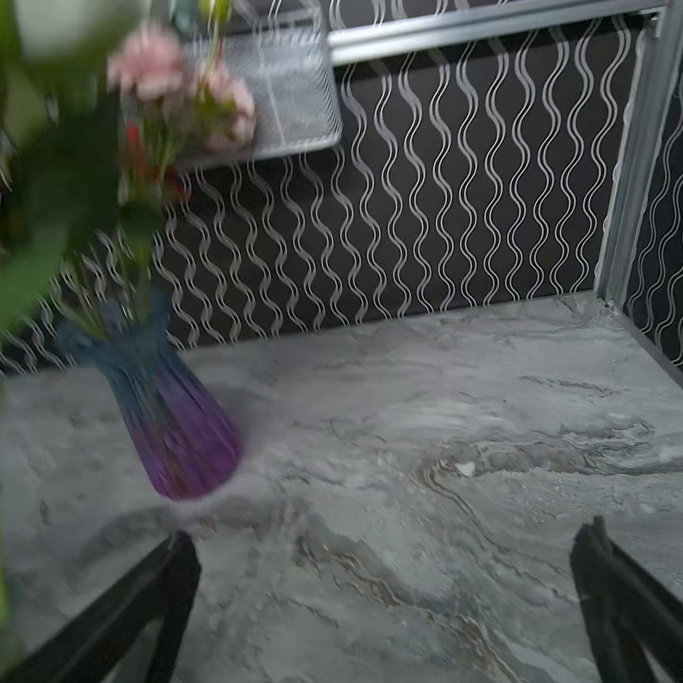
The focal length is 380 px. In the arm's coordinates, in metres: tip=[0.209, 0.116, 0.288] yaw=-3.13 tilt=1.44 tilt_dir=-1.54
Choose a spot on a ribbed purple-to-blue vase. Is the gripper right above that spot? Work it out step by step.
Ribbed purple-to-blue vase: pixel (177, 428)
Going straight down, the gripper lands: below the picture
Error right in the picture ≈ -0.243 m
Error up in the picture ≈ 0.234 m
Picture right, in the arm's axes = (cos(yaw), sin(yaw)) = (cos(-3.13), sin(-3.13)) = (-1.000, -0.012)
Picture up, in the arm's axes = (-sin(yaw), cos(yaw)) = (0.012, -1.000)
Move = error right × picture right + error up × picture up = -0.243 × (-1.000, -0.012) + 0.234 × (0.012, -1.000) = (0.246, -0.231) m
Target = tip + move = (0.209, 0.116) + (0.246, -0.231) = (0.455, -0.115) m
Length of the move = √(0.246² + (-0.231)²) = 0.337 m
Lined up (within 0.02 m)? 0.337 ≥ 0.02, so no
